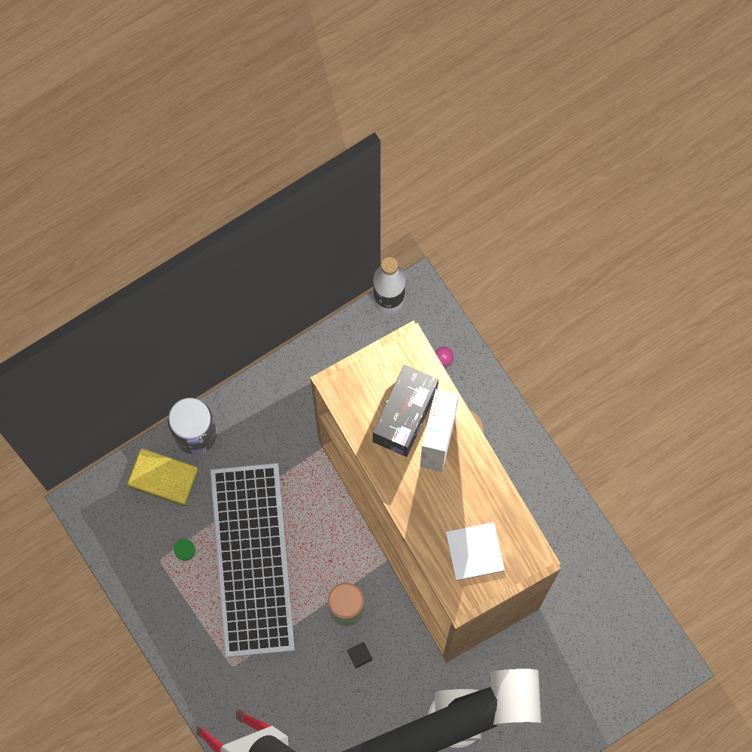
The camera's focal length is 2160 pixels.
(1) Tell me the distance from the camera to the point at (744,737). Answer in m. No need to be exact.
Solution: It's roughly 4.7 m from the lens.
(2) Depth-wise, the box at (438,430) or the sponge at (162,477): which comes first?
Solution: Closer: the box
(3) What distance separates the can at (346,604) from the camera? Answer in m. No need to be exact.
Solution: About 3.9 m from the camera.
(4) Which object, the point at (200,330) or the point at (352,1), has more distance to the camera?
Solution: the point at (352,1)
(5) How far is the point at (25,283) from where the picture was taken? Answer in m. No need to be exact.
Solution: About 4.9 m from the camera.
